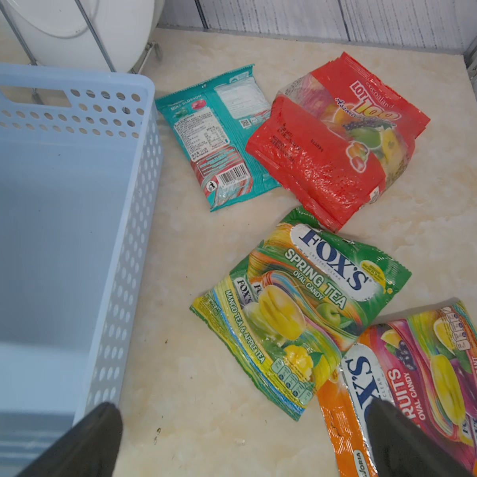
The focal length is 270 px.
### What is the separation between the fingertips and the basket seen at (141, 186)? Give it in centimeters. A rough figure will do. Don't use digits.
twenty centimetres

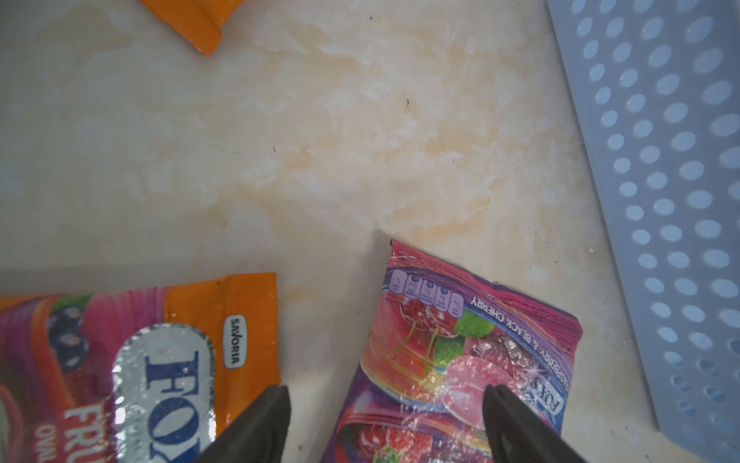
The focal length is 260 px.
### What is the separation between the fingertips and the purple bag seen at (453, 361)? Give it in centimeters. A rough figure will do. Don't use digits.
five centimetres

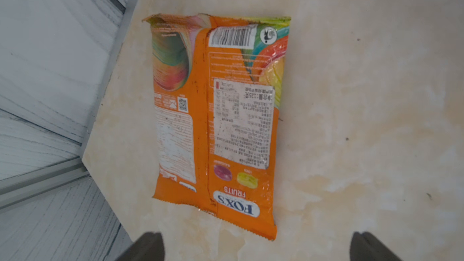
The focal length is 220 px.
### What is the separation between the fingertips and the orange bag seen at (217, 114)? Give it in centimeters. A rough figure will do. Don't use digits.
nine centimetres

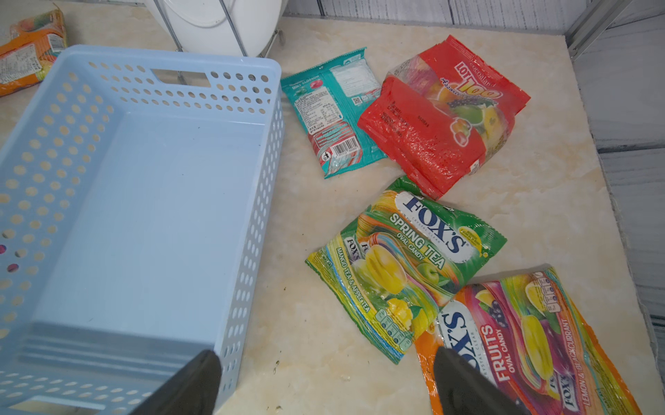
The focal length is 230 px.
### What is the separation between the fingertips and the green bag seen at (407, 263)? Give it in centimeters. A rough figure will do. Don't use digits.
seventeen centimetres

